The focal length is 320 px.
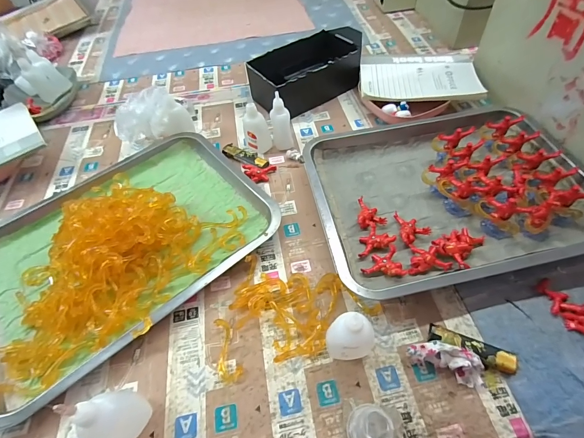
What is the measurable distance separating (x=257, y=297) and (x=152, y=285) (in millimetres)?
123

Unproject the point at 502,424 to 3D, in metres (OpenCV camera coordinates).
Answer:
(0.185, 0.181, 0.280)

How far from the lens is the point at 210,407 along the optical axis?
0.31 meters

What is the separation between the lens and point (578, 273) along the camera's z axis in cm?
34.6

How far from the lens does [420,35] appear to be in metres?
0.68

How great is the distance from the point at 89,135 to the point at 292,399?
536 millimetres

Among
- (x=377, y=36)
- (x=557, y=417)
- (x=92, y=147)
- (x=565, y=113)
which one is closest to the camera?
(x=557, y=417)

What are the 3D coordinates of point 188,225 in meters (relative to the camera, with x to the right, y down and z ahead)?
(-0.128, 0.008, 0.405)

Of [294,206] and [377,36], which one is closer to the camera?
[294,206]

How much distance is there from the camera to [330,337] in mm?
299

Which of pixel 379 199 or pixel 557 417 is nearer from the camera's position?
pixel 557 417

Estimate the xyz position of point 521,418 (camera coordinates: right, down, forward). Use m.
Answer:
(0.204, 0.176, 0.281)

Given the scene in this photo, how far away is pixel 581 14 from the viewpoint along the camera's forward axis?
1.176 feet

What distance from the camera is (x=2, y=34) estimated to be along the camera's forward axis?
638mm

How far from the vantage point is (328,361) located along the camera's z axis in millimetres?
324

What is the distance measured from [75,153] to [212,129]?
0.22m

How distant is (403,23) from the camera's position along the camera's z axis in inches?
27.90

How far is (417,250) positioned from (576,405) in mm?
191

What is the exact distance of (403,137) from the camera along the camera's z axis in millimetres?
479

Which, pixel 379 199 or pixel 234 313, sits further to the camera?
pixel 379 199

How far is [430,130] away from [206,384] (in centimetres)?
44.5

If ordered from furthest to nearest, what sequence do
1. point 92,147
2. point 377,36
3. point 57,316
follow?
point 377,36 > point 92,147 > point 57,316

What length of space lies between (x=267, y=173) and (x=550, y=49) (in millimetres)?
419
